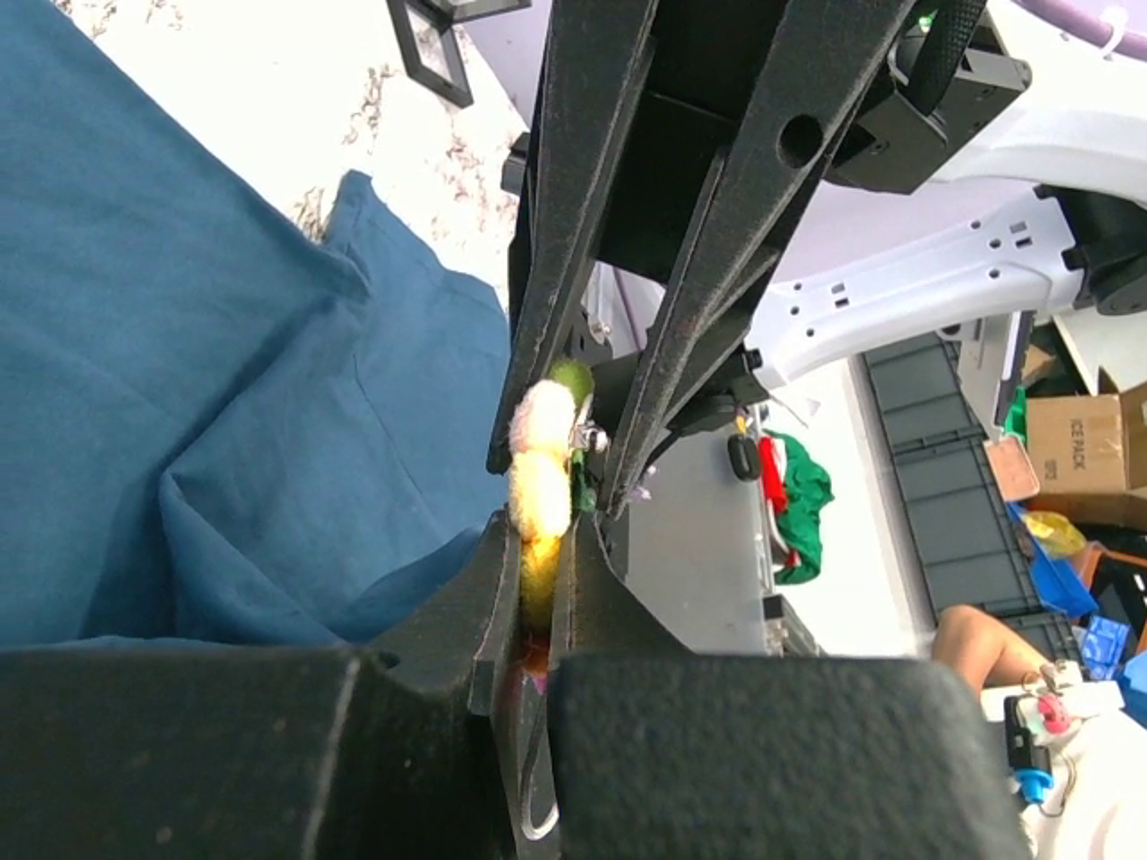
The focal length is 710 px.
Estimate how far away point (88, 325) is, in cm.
23.0
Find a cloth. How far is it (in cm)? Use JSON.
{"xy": [807, 479], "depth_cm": 123.0}
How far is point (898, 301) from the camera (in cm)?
43.5
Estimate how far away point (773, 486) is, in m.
1.136
